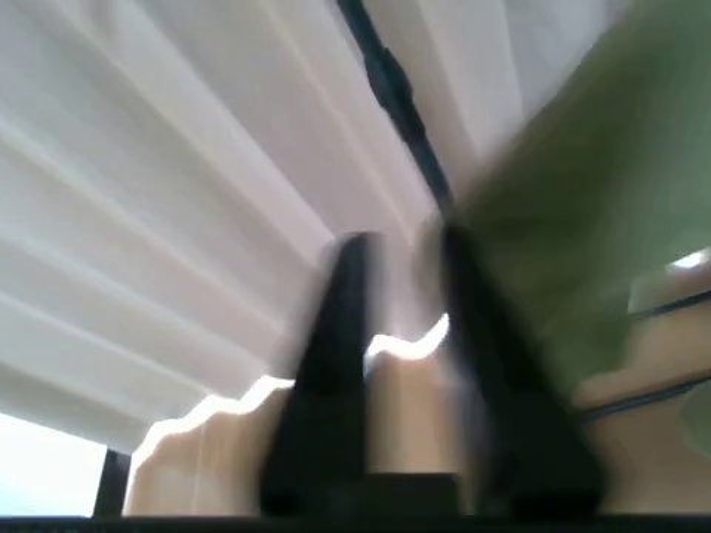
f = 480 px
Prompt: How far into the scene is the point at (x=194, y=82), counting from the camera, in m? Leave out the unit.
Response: 0.610

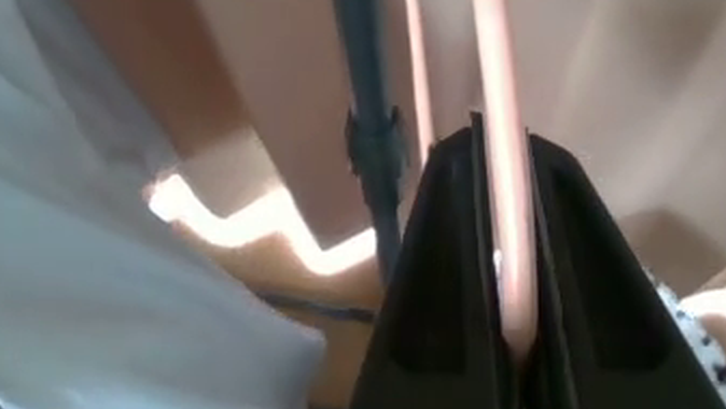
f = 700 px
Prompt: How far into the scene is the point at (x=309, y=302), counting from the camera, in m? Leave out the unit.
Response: 1.093

